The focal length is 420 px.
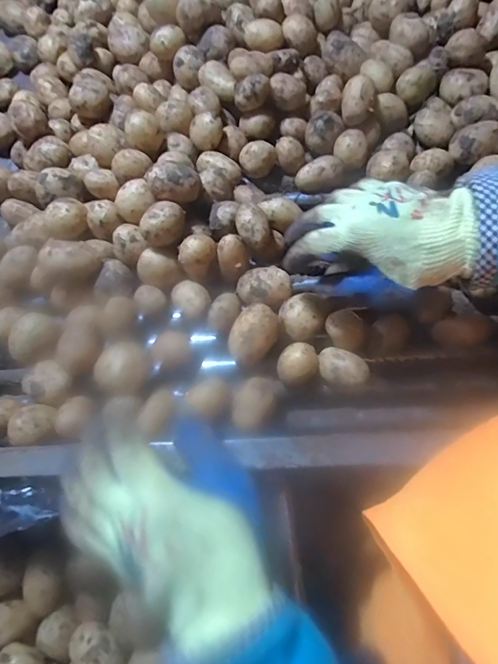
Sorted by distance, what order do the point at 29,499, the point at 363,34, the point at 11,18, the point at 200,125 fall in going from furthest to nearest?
1. the point at 11,18
2. the point at 363,34
3. the point at 200,125
4. the point at 29,499

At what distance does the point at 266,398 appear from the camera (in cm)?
38.2

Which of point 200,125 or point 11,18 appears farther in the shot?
point 11,18

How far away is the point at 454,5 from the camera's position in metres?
0.528

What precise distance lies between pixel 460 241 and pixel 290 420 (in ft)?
0.711

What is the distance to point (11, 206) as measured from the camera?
1.688ft

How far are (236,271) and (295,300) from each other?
73 millimetres

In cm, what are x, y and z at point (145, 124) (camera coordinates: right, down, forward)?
(-11.9, -23.8, 47.7)

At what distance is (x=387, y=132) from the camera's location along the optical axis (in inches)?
21.10

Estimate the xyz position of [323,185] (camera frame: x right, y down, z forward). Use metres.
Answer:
(0.090, -0.177, 0.503)

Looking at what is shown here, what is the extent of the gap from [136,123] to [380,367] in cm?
38.2

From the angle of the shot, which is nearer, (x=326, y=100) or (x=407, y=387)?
(x=407, y=387)

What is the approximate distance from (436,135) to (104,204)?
40.1 centimetres

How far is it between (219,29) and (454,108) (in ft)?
1.029

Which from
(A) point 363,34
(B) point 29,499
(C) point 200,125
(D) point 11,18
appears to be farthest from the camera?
(D) point 11,18

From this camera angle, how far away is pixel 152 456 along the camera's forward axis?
0.277 meters

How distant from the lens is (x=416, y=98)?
515 mm

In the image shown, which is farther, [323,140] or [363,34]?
[363,34]

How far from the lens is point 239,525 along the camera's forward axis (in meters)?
0.258

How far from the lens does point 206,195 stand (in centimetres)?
46.9

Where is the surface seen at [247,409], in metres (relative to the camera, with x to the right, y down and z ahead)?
(-0.001, 0.072, 0.382)

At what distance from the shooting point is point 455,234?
287mm

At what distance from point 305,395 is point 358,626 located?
0.195 meters
